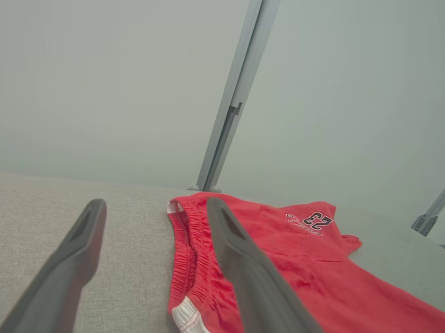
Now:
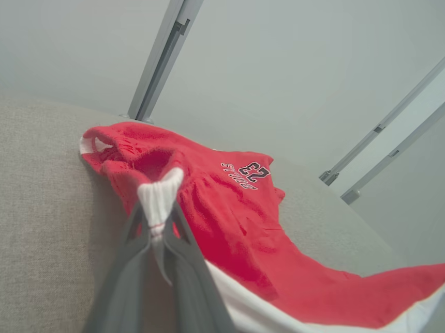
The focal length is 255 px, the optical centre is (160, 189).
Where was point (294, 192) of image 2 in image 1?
[377, 243]
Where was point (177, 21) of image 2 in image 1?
[231, 106]
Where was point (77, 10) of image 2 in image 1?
[152, 114]
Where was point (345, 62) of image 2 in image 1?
[406, 105]
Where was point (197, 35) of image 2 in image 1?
[250, 112]
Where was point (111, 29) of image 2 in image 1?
[178, 122]
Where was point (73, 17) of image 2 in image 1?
[149, 119]
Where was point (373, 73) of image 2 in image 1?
[442, 109]
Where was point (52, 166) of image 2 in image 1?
[157, 238]
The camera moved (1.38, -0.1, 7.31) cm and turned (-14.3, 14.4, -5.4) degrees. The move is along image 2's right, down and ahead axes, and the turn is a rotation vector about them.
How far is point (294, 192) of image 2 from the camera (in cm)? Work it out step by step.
Match in image 1: (377, 243)
Lens distortion: too large to triangulate
Depth by eye ≈ 43.0 cm
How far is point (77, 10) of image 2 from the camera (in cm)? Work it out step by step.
Match in image 1: (152, 114)
Lens distortion: too large to triangulate
Depth by eye ≈ 48.6 cm
